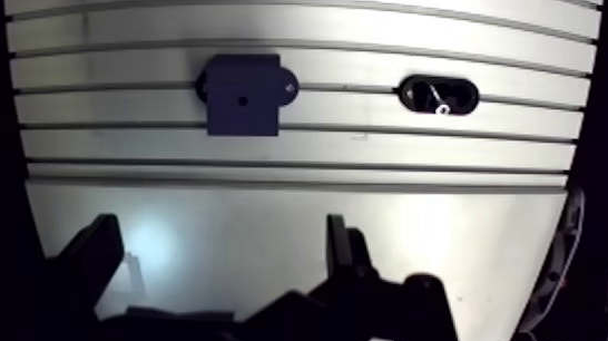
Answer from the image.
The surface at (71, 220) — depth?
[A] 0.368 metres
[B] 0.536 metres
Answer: B
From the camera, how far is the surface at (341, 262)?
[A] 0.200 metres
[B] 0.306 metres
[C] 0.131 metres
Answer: C
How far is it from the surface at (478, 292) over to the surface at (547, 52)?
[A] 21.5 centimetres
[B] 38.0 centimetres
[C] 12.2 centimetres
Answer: B
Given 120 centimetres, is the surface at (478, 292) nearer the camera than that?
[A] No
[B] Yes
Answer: B
